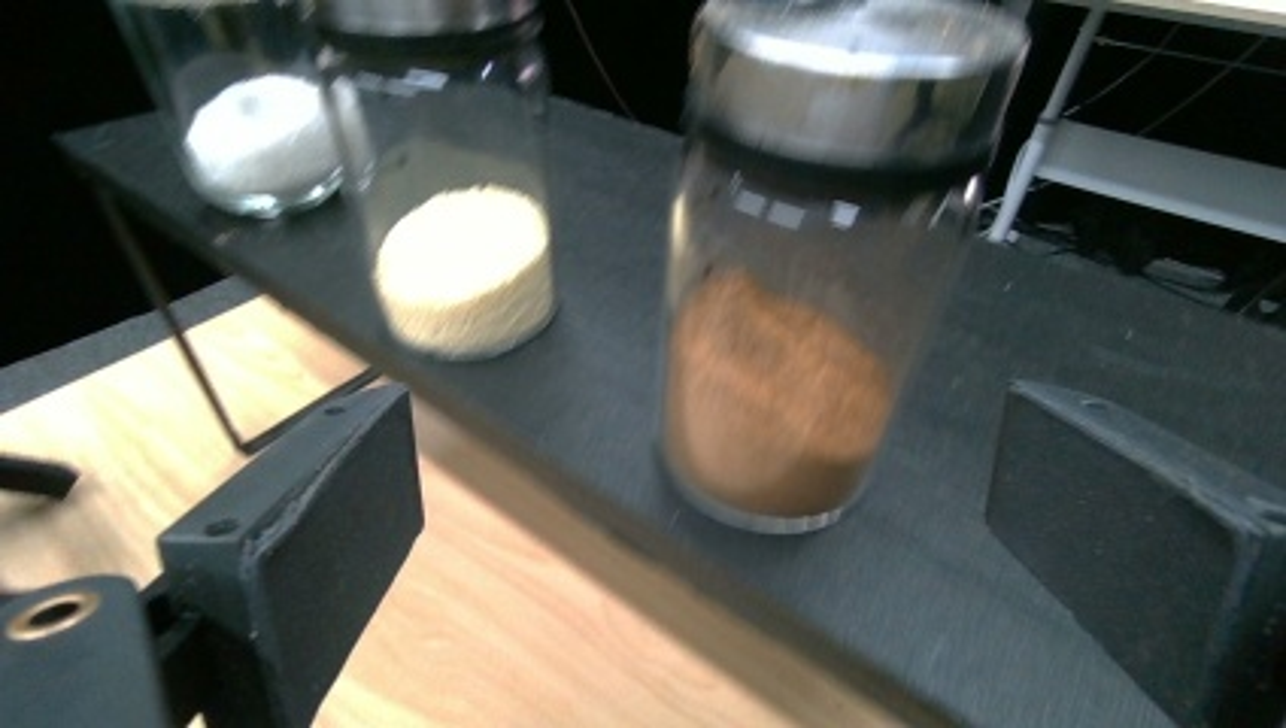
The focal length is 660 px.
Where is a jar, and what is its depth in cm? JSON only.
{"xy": [432, 65], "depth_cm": 15.9}
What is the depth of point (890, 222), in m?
0.120
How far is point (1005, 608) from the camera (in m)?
0.140
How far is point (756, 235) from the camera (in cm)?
12.4
